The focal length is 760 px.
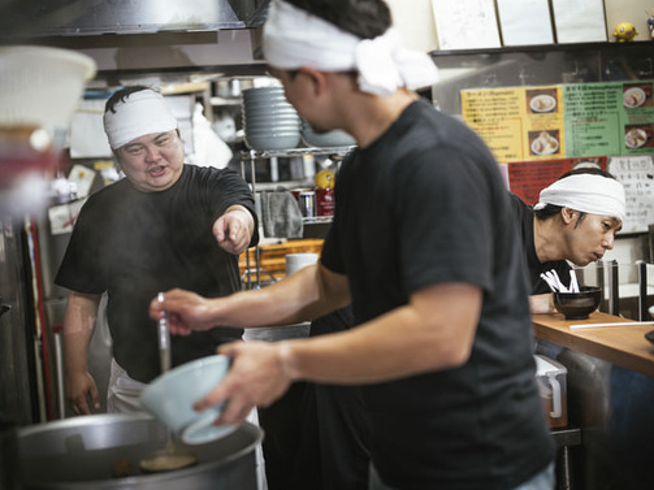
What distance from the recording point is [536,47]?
4.97 m

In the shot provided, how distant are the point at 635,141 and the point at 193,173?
354cm

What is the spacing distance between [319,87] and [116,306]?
5.31 ft

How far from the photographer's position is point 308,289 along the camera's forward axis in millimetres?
1828

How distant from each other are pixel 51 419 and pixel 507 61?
141 inches

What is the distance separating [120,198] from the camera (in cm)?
285

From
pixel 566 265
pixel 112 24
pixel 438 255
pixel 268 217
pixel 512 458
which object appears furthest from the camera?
pixel 268 217

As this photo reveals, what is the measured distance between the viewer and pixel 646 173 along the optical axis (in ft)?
17.2

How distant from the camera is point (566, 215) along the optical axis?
318 cm

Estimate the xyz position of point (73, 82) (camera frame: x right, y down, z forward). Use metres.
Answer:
(-0.39, -0.25, 1.17)

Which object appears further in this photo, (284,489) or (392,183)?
(284,489)

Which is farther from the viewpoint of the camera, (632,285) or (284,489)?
(632,285)

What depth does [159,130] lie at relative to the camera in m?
2.65

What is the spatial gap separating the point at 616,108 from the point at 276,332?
9.63 ft

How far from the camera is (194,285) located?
2742mm

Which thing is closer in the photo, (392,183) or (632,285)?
(392,183)

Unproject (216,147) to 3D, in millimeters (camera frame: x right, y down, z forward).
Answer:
(-775, -683, 5309)

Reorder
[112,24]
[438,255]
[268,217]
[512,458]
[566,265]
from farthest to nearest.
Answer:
[268,217] > [566,265] > [112,24] > [512,458] > [438,255]

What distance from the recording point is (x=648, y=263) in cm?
515

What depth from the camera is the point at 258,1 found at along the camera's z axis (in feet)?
8.60

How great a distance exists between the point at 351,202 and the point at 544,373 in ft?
5.22

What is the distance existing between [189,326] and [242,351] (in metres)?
0.51

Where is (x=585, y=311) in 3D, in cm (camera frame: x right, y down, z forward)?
(104, 27, 307)
